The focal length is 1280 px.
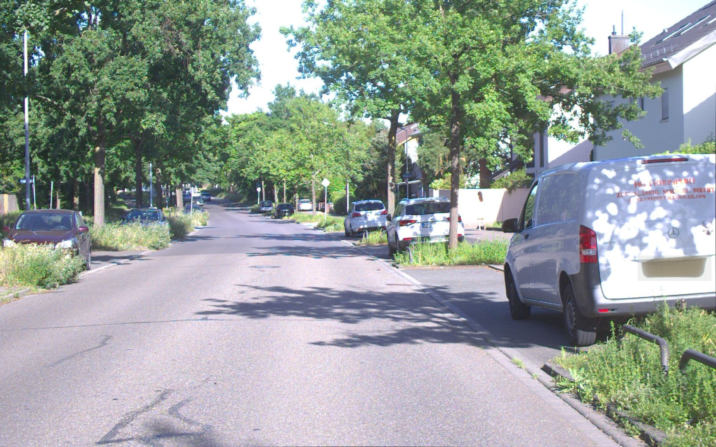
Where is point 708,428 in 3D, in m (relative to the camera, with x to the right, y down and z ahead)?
(2.21, 1.31, 8.00)

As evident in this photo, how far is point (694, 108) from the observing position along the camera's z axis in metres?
45.8

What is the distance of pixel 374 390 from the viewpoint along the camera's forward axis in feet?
34.0

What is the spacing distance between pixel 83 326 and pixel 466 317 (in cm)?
498

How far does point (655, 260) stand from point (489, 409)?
3.78 metres

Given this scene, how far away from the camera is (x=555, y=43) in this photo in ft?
95.1

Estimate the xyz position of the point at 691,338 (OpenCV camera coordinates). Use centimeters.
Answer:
(286, 101, 1086)

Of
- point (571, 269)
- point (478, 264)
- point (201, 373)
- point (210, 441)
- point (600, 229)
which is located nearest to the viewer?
point (210, 441)

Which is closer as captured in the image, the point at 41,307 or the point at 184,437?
the point at 184,437

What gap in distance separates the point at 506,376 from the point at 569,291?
243cm

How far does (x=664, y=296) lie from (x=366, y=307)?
264 inches

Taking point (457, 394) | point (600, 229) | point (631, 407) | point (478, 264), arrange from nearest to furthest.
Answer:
point (631, 407)
point (457, 394)
point (600, 229)
point (478, 264)

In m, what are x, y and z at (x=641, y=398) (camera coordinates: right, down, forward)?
(1.96, 1.22, 8.77)

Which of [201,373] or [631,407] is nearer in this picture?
[631,407]

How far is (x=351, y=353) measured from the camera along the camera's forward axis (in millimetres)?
12862

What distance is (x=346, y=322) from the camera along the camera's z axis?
16207mm

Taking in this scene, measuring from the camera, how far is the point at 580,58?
2778cm

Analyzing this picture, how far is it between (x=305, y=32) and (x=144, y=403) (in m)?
35.9

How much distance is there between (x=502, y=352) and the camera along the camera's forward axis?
1324cm

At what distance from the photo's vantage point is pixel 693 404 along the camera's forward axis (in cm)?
828

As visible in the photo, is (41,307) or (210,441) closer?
(210,441)

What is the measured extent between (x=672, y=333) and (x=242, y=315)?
7.43 m

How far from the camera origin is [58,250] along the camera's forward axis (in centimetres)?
2411
